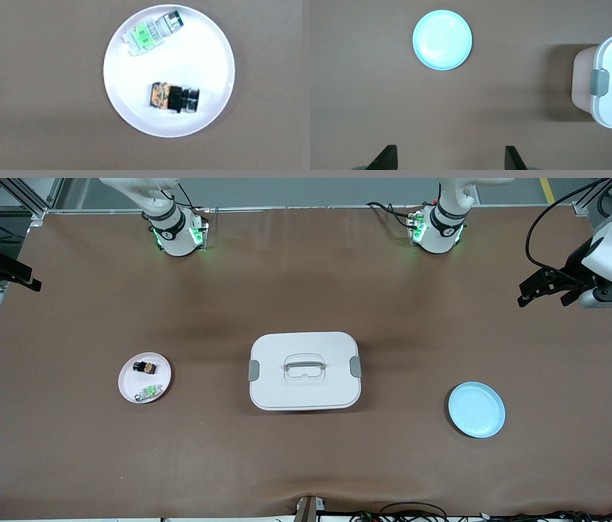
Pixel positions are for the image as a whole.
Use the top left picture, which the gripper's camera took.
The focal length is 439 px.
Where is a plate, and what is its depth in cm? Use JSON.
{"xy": [207, 51], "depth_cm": 62.2}
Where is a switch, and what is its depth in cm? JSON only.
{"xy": [176, 99], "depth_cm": 61.5}
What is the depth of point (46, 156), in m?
0.667
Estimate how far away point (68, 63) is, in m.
0.636
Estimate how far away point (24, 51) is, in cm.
63.5
